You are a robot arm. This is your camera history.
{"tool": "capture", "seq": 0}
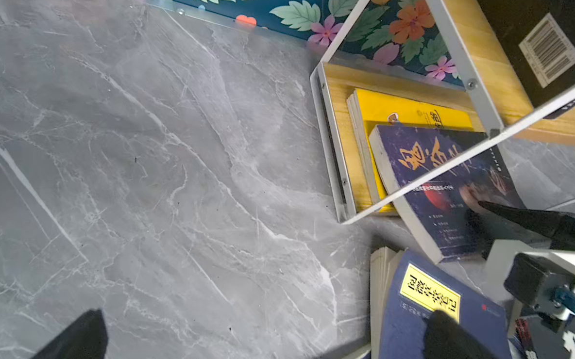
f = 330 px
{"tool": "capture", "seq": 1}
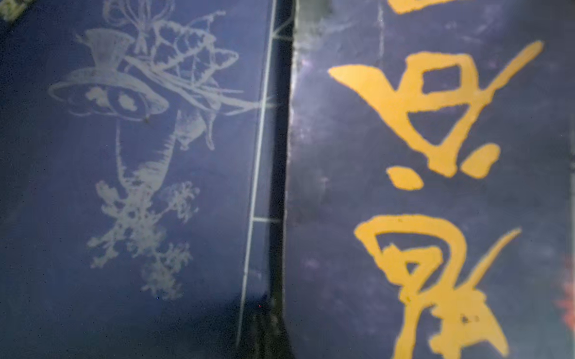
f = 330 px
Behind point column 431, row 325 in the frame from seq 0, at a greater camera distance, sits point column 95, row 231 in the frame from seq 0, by 18.5cm.
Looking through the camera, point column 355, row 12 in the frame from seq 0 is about 36.7cm away.
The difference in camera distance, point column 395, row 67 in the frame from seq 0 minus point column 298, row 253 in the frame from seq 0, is 23.8cm.
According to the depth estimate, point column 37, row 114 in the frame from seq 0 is 29.5cm from the camera.
